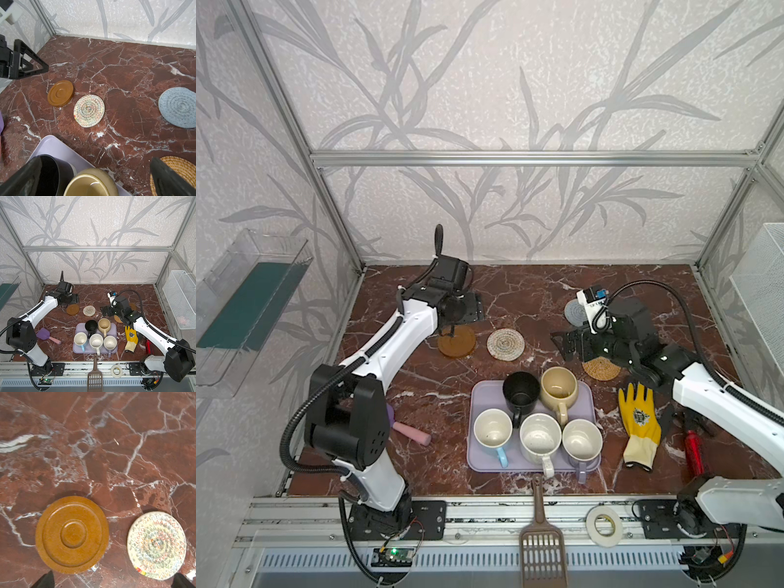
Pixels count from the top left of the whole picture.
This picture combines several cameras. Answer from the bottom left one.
Out of the desk near <130, 433> and the amber coaster near <72, 534>, closest to the camera is the amber coaster.
The segment joining the amber coaster near <72, 534> and the cream woven coaster near <156, 545> has a length of 5.5 in.
Width-wise, the cream woven coaster near <156, 545> comes in at 4.2 in.
A grasp on the amber coaster near <72, 534> requires a jaw opening of about 4.3 in.
The cream woven coaster near <156, 545> appears at a camera distance of 10.0 in.
